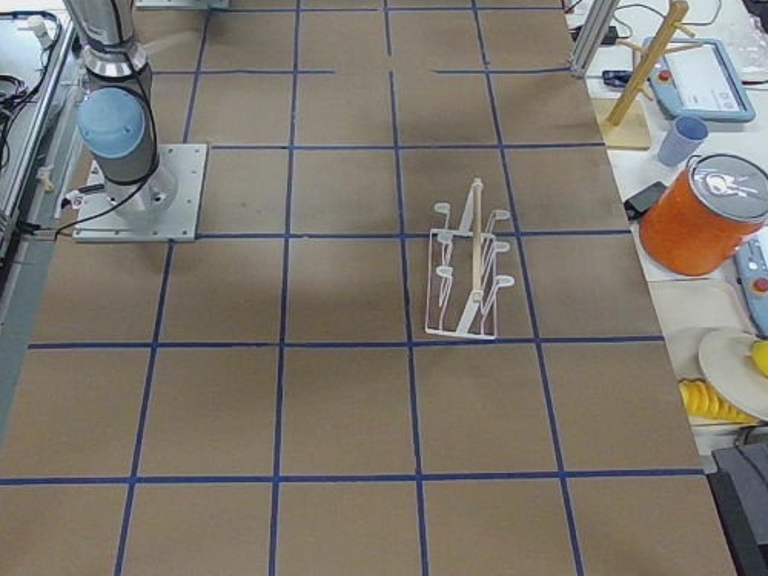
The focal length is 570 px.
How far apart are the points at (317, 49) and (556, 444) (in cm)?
107.5
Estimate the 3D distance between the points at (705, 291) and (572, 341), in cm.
37.2
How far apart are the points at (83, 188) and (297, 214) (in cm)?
46.6
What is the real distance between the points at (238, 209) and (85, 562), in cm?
69.5
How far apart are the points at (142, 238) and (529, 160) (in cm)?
86.0
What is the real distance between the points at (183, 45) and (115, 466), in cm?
104.1
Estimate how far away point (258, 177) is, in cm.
125.9
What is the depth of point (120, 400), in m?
1.011
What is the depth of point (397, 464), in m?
0.954
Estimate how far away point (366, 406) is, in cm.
100.4
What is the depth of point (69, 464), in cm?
95.6
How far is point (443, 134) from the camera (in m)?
1.312
